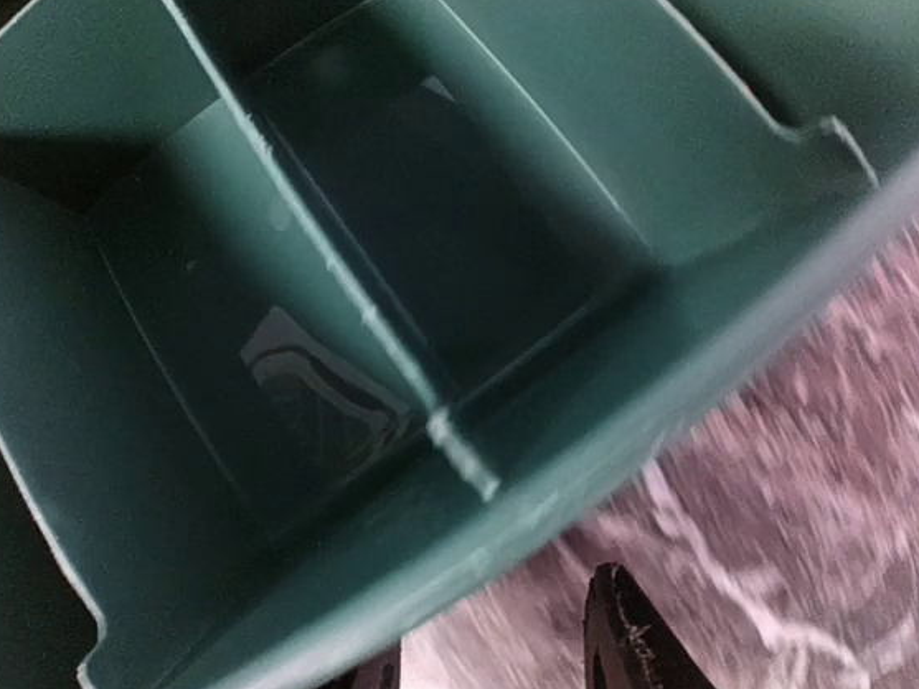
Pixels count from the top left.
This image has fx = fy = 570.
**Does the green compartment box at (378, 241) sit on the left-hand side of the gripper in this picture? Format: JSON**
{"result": true}

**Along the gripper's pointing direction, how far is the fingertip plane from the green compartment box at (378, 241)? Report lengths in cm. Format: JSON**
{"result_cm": 7}

